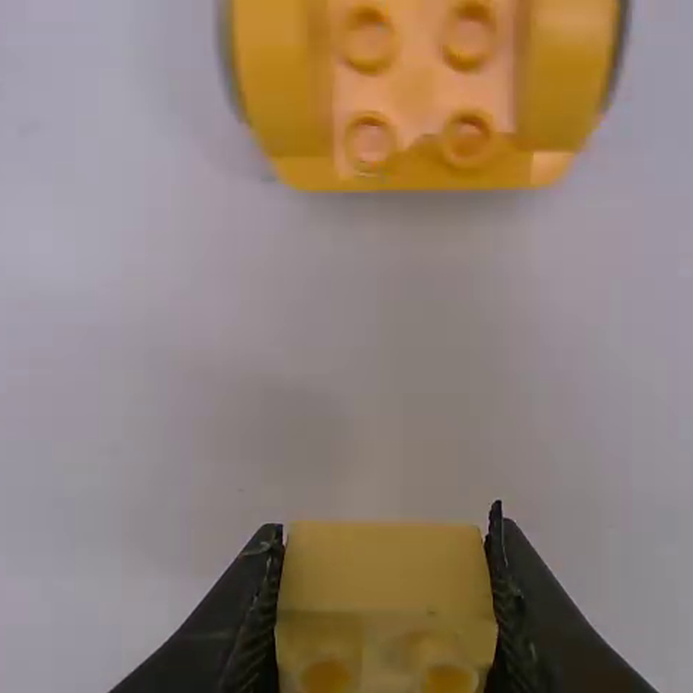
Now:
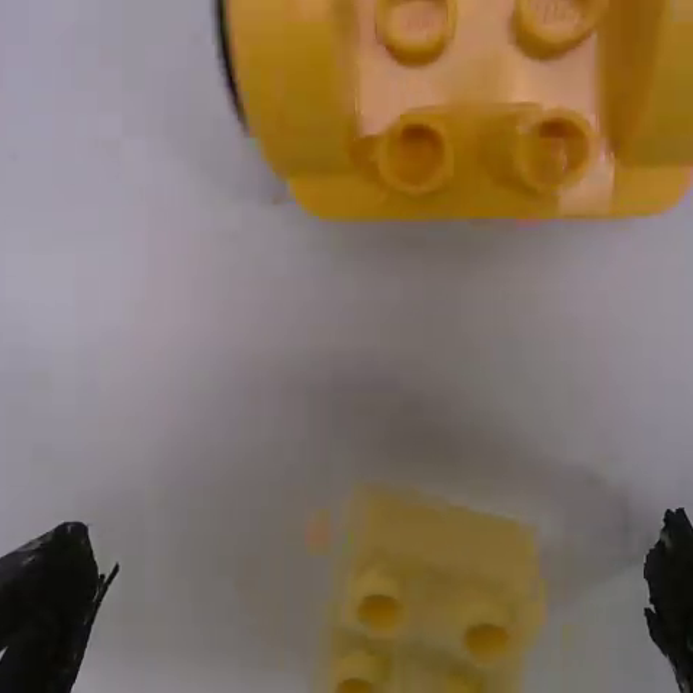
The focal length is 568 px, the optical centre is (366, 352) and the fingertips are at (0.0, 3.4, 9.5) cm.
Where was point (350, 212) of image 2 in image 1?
[323, 186]
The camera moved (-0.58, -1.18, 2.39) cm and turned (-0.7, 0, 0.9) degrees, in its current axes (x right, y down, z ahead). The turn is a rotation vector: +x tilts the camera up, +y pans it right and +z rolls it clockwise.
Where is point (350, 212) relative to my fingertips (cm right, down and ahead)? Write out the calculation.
In image 1: (323, 186)
Lens distortion: small
With the camera's turn undone = (323, 186) rotated by (0.7, 0, -0.9) degrees = (320, 179)
Disparity in y = 179 − 212 = -33 px
Pixels from centre = 179 − 352 = -173 px
Depth = (focal length × move down − pixels from centre × move ahead) / disparity = (568 × (-1.18) − (-173) × 2.39) / (-33) = (-670.24 − (-413.47)) / (-33) = -256.77 / (-33) = 7.8 cm
Right of the camera = (x − centre x) × depth / focal length = (350 − 366) × 7.8 / 568 = -0.2 cm
Down from the camera = (y − centre y) × depth / focal length = (212 − 352) × 7.8 / 568 = -1.9 cm
From the fingertips = (right, down, depth) − fingertips = (-0.2, -1.9, 7.8) − (0.0, 3.4, 9.5) = (-0.2, -5.3, -1.7) cm
Between the fingers? no
